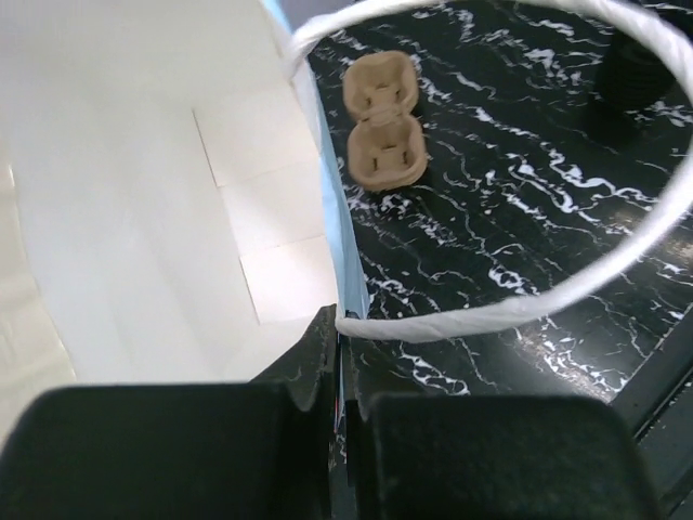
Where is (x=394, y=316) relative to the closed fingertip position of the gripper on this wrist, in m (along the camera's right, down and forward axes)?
(0.067, 0.055, 0.442)

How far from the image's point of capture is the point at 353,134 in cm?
61.2

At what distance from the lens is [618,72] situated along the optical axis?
52.6 cm

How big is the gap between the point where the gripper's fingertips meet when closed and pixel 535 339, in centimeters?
45.5

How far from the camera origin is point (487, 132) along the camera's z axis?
2.045ft

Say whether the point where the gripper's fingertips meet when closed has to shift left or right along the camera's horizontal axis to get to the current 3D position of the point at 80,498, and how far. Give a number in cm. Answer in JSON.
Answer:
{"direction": "left", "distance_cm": 1.7}

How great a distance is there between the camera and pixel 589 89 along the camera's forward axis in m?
0.594

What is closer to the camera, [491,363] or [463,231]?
[491,363]

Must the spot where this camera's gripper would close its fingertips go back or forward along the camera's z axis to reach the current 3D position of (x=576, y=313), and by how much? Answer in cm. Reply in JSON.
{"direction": "forward", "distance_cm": 37.4}

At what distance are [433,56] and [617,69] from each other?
0.274 metres

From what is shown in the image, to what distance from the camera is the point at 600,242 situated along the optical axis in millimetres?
537

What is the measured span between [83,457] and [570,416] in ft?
0.122

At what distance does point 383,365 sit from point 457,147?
0.594 m

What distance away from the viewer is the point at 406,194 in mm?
636

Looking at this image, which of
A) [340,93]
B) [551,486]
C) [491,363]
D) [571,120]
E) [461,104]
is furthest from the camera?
[340,93]

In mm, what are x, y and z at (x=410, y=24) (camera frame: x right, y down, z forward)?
(108, -411, 719)

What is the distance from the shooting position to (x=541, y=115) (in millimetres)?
605

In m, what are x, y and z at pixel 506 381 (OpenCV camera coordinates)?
(0.198, 0.148, 0.527)

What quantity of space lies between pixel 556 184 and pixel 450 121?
182 mm

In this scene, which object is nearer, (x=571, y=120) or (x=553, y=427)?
(x=553, y=427)

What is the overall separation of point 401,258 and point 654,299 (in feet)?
1.036

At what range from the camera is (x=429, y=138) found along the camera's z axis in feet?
2.134

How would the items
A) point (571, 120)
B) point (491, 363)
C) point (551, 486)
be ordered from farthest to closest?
point (571, 120) > point (491, 363) > point (551, 486)

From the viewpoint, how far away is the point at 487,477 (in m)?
0.035

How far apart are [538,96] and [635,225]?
230 mm

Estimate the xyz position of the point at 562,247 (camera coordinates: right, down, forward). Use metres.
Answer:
(0.281, -0.021, 0.549)

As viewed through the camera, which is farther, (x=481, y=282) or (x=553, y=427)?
(x=481, y=282)
